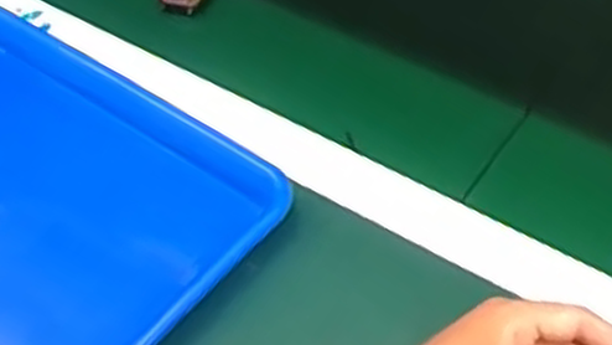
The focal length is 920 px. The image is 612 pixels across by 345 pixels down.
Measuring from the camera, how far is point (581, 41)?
0.830 meters

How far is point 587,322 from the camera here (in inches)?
17.47

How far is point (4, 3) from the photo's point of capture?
74.0 cm

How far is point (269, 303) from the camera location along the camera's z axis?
0.569m

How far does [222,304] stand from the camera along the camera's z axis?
55.8 cm

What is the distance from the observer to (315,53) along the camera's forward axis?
0.698m
